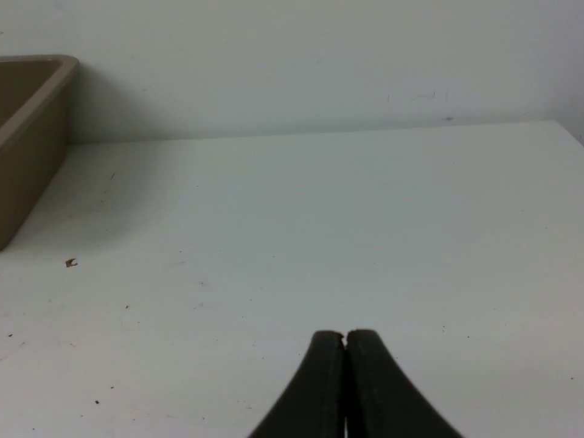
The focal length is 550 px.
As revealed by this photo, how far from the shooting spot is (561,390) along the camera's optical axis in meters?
0.292

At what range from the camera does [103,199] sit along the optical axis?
0.492 meters

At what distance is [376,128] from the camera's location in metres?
0.592

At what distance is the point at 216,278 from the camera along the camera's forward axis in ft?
1.286

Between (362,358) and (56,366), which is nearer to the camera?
(362,358)

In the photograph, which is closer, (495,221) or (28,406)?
(28,406)

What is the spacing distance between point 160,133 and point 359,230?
0.883ft

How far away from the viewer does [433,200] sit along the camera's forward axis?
1.513 ft

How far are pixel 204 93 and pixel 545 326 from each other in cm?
39.2

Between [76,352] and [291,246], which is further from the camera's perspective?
[291,246]

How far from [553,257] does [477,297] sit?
0.250ft

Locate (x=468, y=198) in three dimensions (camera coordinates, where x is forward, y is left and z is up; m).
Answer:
(0.460, -0.149, 0.017)

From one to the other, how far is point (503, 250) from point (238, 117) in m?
0.309

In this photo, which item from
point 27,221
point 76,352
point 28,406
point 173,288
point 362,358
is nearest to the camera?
point 362,358

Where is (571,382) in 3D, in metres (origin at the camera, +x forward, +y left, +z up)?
(0.296, -0.155, -0.090)

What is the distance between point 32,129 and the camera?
45.6 centimetres

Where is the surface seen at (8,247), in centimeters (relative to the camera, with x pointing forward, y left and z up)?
(43.9, 21.6, -2.2)

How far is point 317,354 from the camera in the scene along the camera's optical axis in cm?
10.2

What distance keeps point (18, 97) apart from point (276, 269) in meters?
0.319

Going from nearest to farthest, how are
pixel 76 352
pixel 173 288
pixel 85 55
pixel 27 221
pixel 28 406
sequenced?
pixel 28 406, pixel 76 352, pixel 173 288, pixel 27 221, pixel 85 55

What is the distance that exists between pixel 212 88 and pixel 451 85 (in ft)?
0.805

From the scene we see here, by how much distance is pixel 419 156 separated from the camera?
20.71 inches

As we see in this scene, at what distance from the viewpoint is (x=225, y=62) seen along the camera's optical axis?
0.552 m
